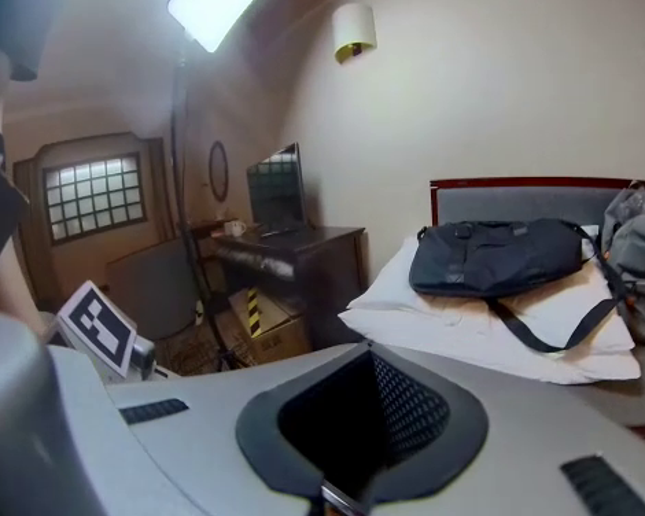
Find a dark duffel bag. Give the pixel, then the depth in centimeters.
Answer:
[494,257], 42.3 centimeters

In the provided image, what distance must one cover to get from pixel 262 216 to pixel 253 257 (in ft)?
1.48

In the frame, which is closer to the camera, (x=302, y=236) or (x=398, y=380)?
(x=398, y=380)

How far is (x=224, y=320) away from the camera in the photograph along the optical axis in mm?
1770

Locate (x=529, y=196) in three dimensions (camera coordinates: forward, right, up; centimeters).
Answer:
(46.0, 67.7, 19.5)

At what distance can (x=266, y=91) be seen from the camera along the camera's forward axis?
1.42 metres

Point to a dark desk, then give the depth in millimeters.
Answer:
[301,260], 866 millimeters

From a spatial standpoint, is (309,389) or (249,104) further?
(249,104)

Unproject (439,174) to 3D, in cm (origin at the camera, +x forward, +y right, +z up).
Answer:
(70.4, 46.3, 33.4)

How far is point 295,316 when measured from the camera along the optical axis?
1050 mm

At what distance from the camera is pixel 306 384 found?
7.6cm

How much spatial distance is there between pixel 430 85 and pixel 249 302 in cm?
147.3

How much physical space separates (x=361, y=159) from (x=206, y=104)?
117.72 inches

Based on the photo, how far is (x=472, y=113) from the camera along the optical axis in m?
0.53

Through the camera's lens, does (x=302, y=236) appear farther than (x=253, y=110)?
No

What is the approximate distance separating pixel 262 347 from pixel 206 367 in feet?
1.97

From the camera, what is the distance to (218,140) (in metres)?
2.40

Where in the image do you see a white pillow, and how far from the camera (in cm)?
(464, 336), 42.3 cm

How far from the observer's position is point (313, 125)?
45.47 inches

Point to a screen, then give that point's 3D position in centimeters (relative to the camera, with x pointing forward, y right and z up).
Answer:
(279,188), at (121.7, -26.7, 40.8)

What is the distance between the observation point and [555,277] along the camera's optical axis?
282 millimetres
